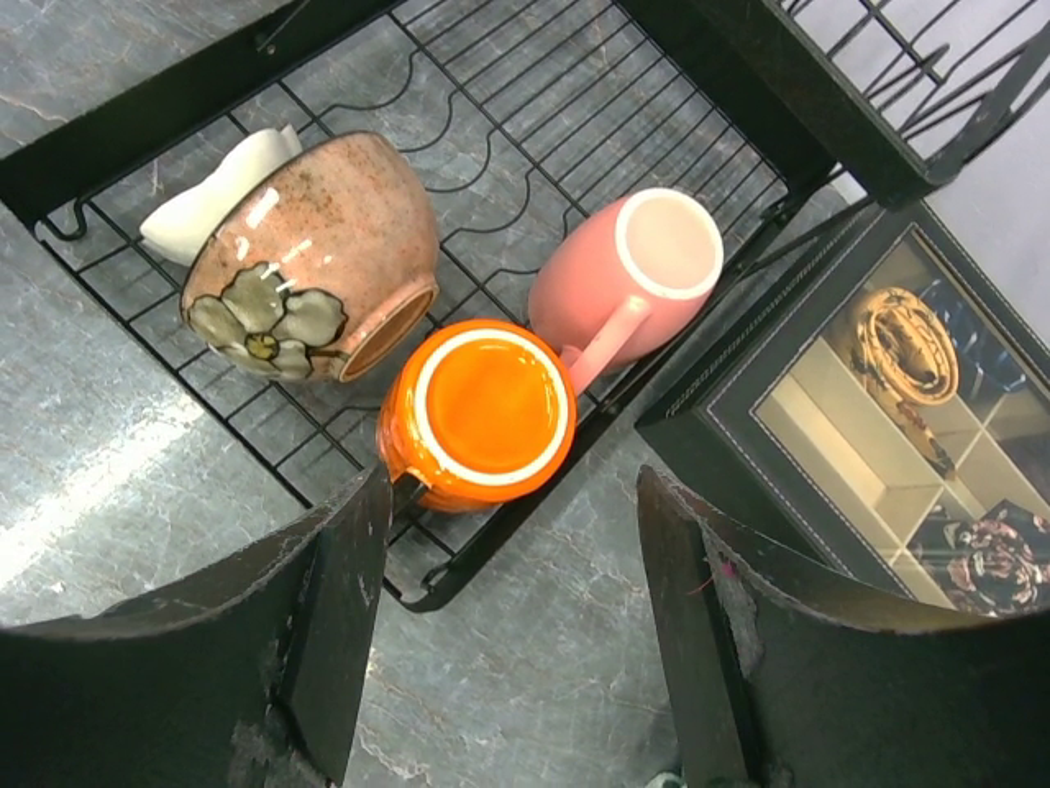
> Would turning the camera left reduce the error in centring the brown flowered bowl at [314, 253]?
Yes.
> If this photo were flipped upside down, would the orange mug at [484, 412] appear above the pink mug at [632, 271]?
Yes.
